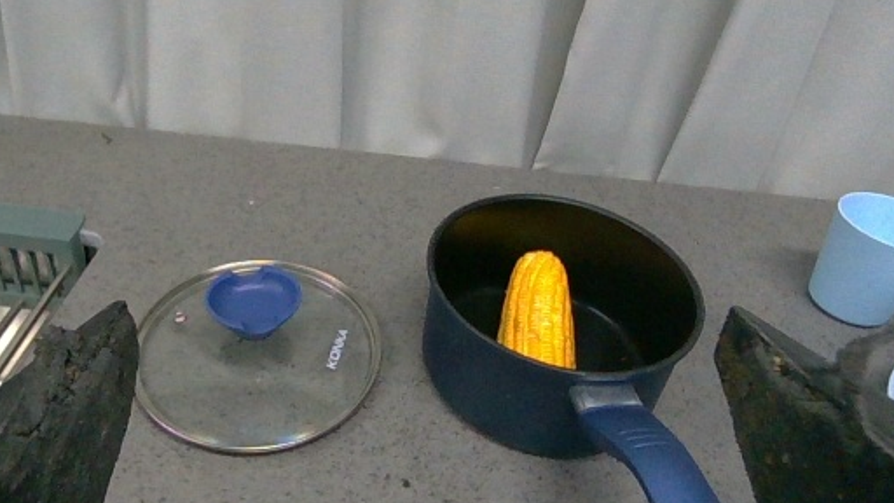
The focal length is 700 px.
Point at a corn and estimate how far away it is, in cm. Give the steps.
Pixel: (538, 329)
Opposite edges: (503, 310), (570, 310)
Apparent size = 570 - 503 = 67 px
Real size ≈ 4.1 cm
Distance = focal length · real size / apparent size = 700 · 4.1 / 67 = 42.8 cm
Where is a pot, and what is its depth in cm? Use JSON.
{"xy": [634, 294], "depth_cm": 49.1}
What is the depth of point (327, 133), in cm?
71.8
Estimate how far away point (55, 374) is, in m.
0.079
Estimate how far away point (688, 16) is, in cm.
62.7
